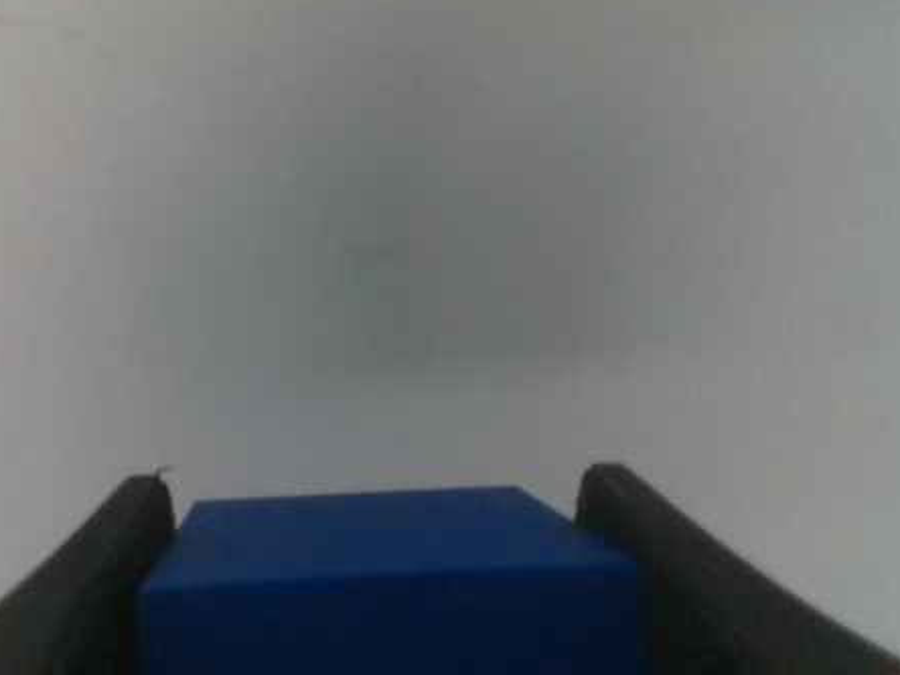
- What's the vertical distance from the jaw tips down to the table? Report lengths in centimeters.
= 10.0
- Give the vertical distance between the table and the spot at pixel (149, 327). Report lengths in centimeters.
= 0.0
